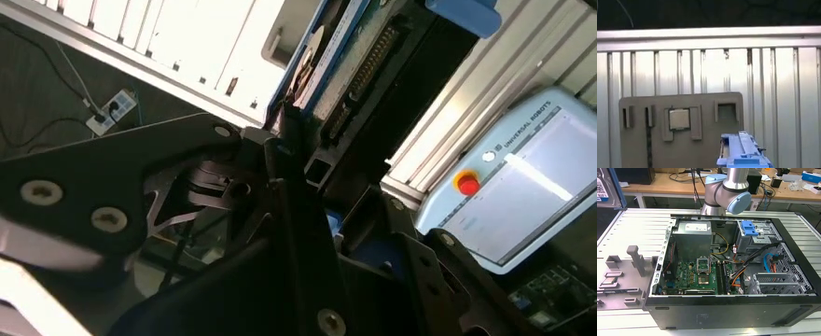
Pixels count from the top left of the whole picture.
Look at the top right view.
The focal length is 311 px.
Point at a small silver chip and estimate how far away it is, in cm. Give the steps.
Location: (680, 118)
Endpoints: (679, 108), (679, 130)
Apparent size = 130 - 108 = 22 px
Actual size: about 3.5 cm
Depth = focal length * actual size / apparent size = 311 * 3.5 / 22 = 49.5 cm
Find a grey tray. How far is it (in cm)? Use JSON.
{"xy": [653, 143], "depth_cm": 51.7}
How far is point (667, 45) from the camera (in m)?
0.532
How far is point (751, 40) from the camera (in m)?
0.535
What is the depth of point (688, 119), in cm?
51.4
